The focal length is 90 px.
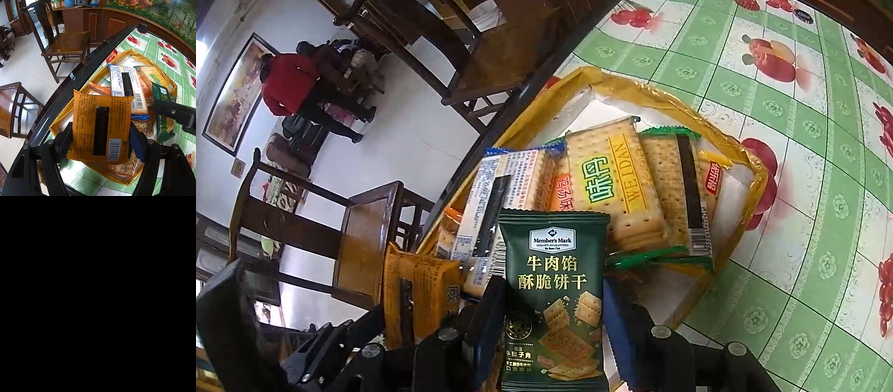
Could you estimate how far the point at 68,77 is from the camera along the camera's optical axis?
245 mm

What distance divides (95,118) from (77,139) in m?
0.033

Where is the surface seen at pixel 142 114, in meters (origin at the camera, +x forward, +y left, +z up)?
(0.132, -0.070, -0.026)

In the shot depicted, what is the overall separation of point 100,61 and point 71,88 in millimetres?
113

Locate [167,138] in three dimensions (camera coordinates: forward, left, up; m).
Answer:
(0.108, -0.112, -0.064)

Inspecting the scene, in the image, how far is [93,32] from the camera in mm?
1179

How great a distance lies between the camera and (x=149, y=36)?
39.6 centimetres

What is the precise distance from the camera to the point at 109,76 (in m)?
0.212

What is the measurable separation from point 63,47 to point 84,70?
0.636 metres

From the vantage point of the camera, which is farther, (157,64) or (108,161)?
(157,64)

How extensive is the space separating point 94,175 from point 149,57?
1.316 feet

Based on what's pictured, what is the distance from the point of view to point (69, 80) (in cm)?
23.4

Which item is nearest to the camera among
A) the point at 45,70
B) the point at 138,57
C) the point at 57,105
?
the point at 57,105

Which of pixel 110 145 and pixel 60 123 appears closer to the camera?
pixel 110 145

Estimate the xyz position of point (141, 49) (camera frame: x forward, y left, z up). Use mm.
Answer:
(312, -173, 197)

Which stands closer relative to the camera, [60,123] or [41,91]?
[60,123]

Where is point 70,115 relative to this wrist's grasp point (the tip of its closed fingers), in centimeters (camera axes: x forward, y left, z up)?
(4.1, 5.6, 0.3)

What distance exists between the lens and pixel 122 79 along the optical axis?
16.3 cm

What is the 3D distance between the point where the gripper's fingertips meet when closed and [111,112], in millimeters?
35

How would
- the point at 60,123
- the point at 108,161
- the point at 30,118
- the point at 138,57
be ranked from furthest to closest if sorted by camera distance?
the point at 30,118
the point at 138,57
the point at 60,123
the point at 108,161

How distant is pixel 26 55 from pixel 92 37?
143.9 cm

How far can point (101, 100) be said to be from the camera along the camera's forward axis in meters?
0.108

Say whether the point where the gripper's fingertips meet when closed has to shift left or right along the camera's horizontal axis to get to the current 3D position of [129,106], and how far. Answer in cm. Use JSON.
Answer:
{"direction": "right", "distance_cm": 3.3}

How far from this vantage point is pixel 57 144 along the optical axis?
0.071 m

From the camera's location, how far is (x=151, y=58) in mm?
294

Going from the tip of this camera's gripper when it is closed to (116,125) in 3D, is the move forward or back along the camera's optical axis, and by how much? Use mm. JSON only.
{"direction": "back", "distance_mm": 30}
